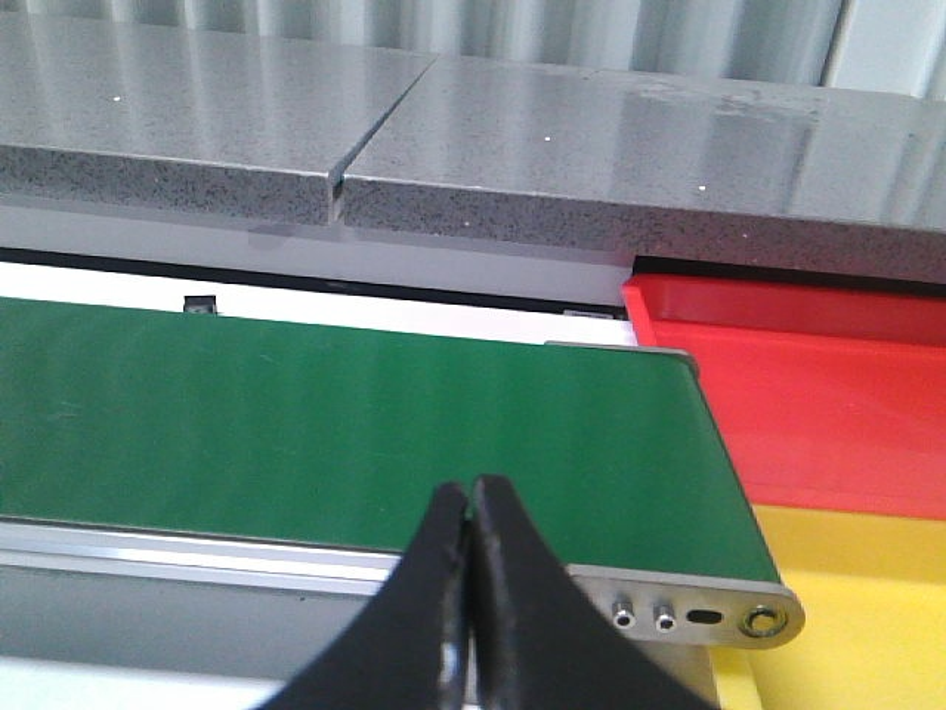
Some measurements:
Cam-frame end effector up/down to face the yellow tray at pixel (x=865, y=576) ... down
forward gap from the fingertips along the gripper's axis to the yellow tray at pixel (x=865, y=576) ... 18.4cm
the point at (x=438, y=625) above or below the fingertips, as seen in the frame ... below
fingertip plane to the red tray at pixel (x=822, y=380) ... 35.9cm
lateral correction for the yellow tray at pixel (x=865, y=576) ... right
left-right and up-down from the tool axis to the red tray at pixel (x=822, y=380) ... right: 23.4cm, then down: 13.0cm
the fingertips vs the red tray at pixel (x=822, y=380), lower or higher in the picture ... lower
